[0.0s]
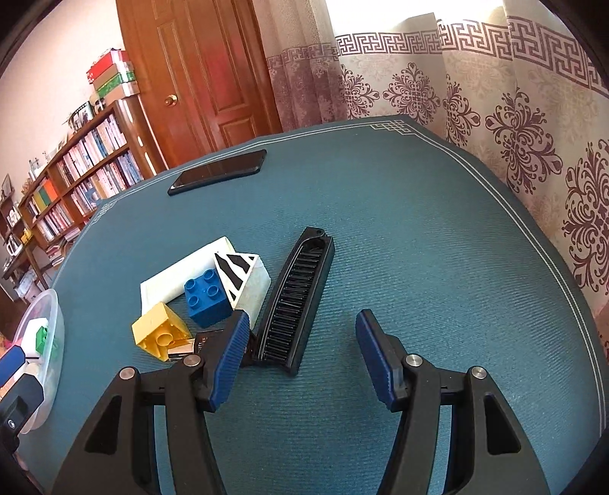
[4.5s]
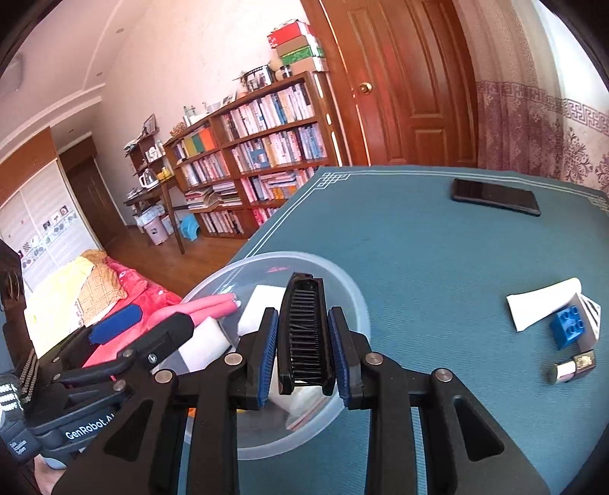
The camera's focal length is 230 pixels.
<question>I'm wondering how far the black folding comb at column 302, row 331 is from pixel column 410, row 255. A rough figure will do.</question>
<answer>The straight-line distance between pixel column 410, row 255 and the black folding comb at column 302, row 331 is 20 centimetres.</answer>
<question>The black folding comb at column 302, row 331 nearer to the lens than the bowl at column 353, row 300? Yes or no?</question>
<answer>yes</answer>
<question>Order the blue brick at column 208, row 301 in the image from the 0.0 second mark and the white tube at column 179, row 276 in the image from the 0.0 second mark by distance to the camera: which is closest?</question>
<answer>For the blue brick at column 208, row 301 in the image from the 0.0 second mark versus the white tube at column 179, row 276 in the image from the 0.0 second mark, closer to the camera is the blue brick.</answer>
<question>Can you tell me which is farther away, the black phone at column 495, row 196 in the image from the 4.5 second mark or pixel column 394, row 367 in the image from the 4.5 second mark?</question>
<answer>Measured from the camera, the farther of the black phone at column 495, row 196 in the image from the 4.5 second mark and pixel column 394, row 367 in the image from the 4.5 second mark is the black phone at column 495, row 196 in the image from the 4.5 second mark.</answer>
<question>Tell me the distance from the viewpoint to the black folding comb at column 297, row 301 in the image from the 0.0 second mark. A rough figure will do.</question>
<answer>Along the camera's viewing axis, the black folding comb at column 297, row 301 in the image from the 0.0 second mark is 14 centimetres out.</answer>
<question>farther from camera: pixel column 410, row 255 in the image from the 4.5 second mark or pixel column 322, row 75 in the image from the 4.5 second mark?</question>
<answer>Looking at pixel column 410, row 255 in the image from the 4.5 second mark and pixel column 322, row 75 in the image from the 4.5 second mark, the one further back is pixel column 322, row 75 in the image from the 4.5 second mark.</answer>
